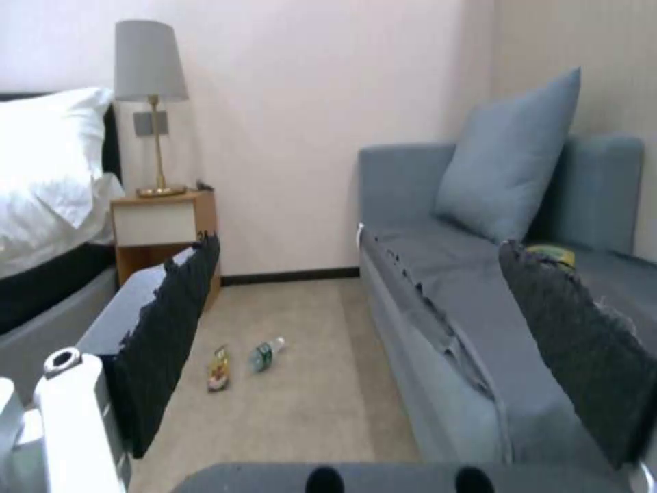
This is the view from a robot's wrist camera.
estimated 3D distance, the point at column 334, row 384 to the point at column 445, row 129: 131 centimetres
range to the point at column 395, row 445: 88 centimetres
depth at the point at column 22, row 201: 109 centimetres
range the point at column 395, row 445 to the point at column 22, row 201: 130 centimetres
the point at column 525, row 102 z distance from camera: 121 centimetres
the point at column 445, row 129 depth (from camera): 188 centimetres
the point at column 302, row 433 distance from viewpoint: 93 centimetres
